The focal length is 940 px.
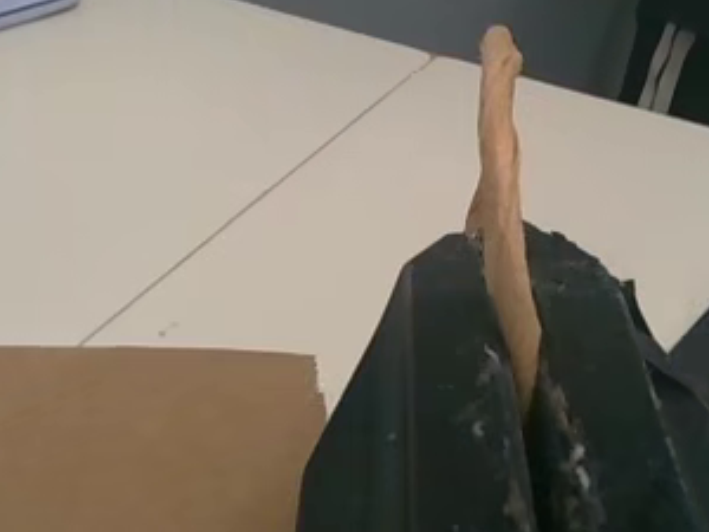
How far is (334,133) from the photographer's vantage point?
1.746ft

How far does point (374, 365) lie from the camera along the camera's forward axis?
7.1cm

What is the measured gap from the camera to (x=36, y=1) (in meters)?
0.610

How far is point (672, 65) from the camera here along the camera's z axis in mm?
940

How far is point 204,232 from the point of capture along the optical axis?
435mm

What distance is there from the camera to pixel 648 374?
0.216 ft

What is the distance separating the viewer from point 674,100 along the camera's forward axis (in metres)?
0.953

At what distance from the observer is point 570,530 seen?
5.8cm
